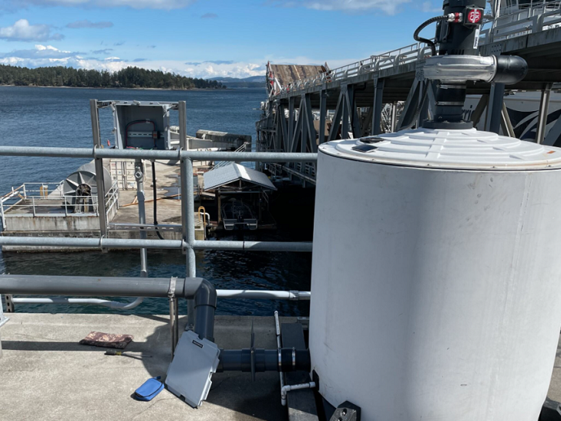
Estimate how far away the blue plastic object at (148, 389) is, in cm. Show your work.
Edge pixels: (135, 399), (160, 376)
Actual span ≈ 22.3 cm
Span in pixels = √((160 − 135)² + (399 − 376)²) = 34 px
Focal length ≈ 480 px
Distance from the camera = focal length × actual span ÷ span in pixels = 480 × 22.3 ÷ 34 = 314.8 cm
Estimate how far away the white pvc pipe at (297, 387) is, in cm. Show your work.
Edge pixels: (281, 402), (315, 382)
Actual span ≈ 24.5 cm
Span in pixels = √((315 − 281)² + (402 − 382)²) = 39 px
Distance from the camera = focal length × actual span ÷ span in pixels = 480 × 24.5 ÷ 39 = 301.5 cm
